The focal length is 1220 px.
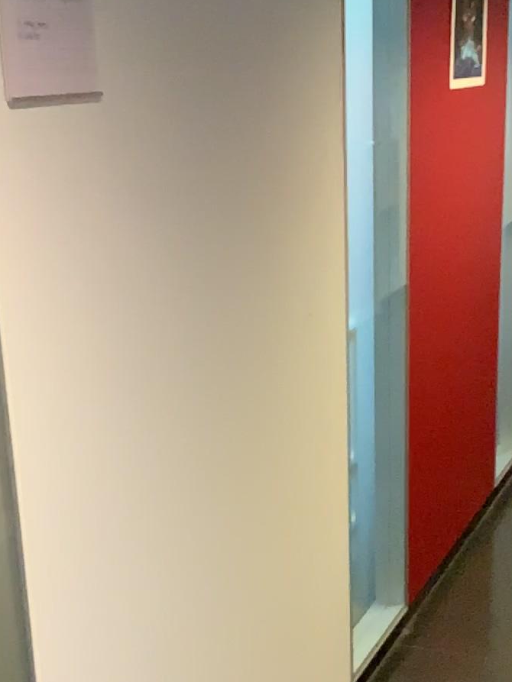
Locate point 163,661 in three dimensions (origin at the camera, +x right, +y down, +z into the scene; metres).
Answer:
(-0.15, 0.53, 1.99)

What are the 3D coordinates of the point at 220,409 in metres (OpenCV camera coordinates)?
(-0.06, 0.12, 2.15)

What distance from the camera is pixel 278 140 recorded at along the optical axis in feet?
7.66

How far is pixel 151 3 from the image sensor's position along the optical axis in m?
1.85

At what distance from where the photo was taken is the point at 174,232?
6.41 feet

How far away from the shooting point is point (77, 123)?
5.54 ft

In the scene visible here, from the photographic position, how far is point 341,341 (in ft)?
9.64

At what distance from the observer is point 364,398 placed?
122 inches

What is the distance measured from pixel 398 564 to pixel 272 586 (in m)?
0.97

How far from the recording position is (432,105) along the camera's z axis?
10.9 ft

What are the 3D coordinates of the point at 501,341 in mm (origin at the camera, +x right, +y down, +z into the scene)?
(849, -2, 4183)

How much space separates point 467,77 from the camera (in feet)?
11.7

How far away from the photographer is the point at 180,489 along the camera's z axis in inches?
79.6
